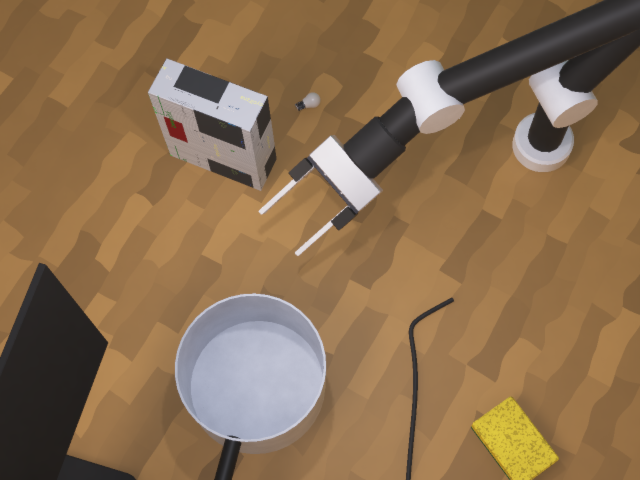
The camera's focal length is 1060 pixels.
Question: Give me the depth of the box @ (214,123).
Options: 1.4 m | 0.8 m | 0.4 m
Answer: 1.4 m

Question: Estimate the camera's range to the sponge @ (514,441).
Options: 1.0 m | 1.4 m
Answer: 1.4 m

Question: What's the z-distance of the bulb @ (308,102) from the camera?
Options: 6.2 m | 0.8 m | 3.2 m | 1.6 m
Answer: 1.6 m

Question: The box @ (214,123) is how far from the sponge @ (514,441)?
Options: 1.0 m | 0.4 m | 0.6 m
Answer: 0.6 m

